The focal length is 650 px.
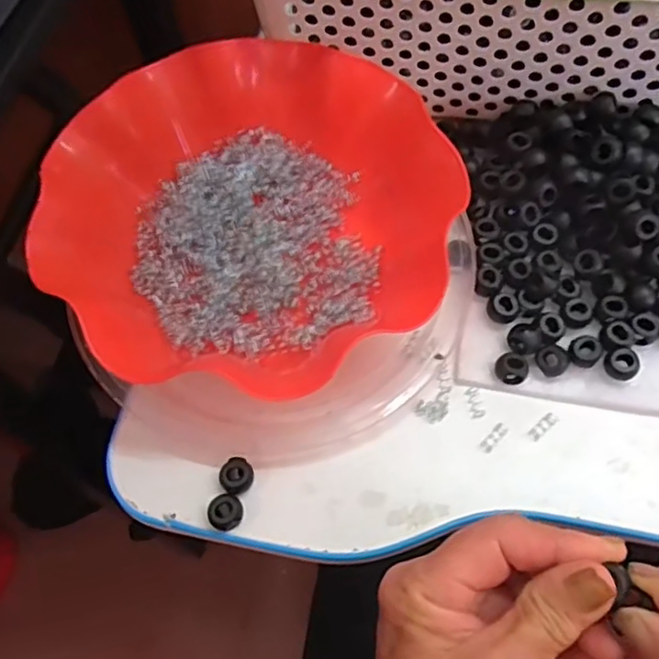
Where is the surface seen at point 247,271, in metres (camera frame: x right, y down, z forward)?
(-0.048, -0.034, 0.380)

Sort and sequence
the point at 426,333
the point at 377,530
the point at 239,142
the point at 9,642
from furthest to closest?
the point at 9,642 → the point at 239,142 → the point at 426,333 → the point at 377,530

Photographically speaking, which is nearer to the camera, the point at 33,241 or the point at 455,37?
the point at 33,241

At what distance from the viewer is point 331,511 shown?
0.34 metres

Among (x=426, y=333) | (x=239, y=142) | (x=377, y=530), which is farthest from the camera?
(x=239, y=142)

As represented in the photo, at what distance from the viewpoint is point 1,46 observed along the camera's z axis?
36.4 cm

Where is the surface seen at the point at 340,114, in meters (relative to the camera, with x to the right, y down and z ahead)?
(0.007, -0.135, 0.407)

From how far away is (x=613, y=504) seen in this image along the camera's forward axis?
0.34 metres

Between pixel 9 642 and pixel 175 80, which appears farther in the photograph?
pixel 9 642

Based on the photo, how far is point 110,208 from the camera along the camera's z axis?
0.38 m

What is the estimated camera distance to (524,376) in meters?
0.35

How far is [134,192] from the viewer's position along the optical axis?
39.5 centimetres

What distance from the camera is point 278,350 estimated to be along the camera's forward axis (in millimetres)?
366

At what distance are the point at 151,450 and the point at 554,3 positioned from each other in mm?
321

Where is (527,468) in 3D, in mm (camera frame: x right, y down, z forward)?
(105, 74, 346)

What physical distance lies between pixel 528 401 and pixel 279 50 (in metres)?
0.25

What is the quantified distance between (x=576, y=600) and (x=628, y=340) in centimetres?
16.6

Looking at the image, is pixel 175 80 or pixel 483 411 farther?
pixel 175 80

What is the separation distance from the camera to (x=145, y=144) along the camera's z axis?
0.40 m

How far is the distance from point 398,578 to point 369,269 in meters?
0.18

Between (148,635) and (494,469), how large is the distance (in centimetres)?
75.8

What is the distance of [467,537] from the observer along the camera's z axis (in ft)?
0.83

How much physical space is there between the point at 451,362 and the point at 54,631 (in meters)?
0.81
